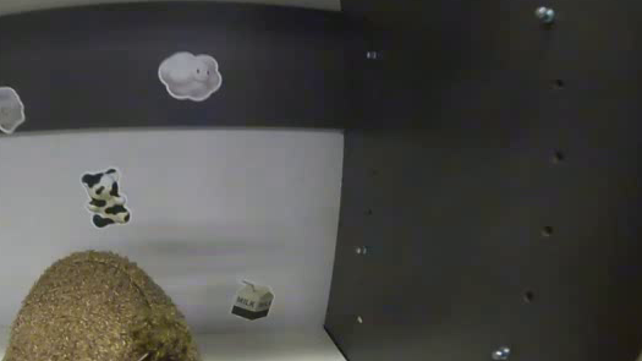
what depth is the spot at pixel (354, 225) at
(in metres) about 0.331m
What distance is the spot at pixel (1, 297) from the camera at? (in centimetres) about 25.4cm
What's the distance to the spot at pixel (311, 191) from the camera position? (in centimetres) about 34.7cm
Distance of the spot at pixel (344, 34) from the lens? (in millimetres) about 330mm
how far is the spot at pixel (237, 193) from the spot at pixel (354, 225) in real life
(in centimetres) about 10.3cm
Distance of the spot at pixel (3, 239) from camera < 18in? yes
